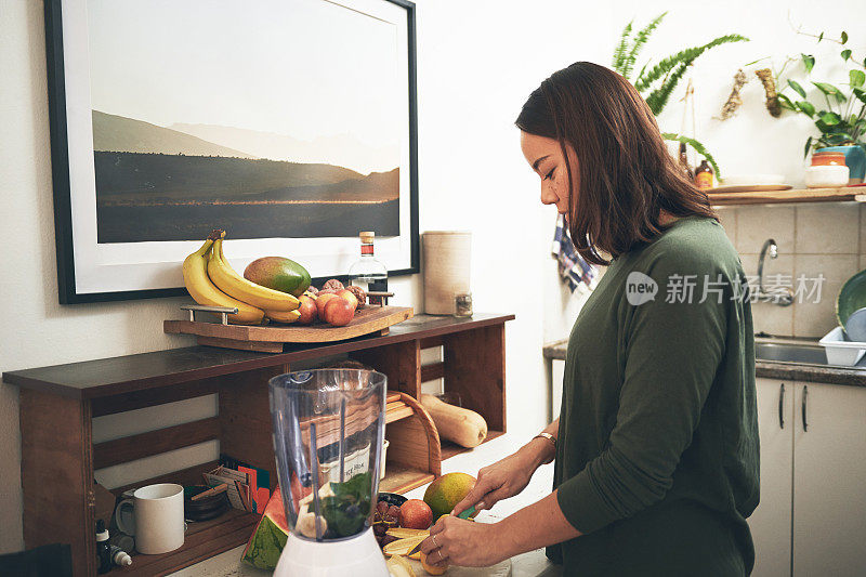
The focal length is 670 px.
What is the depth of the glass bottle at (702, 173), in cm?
310.7
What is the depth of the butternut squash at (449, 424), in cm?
196.3
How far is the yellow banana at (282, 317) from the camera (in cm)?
143.2
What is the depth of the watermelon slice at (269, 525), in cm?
117.6
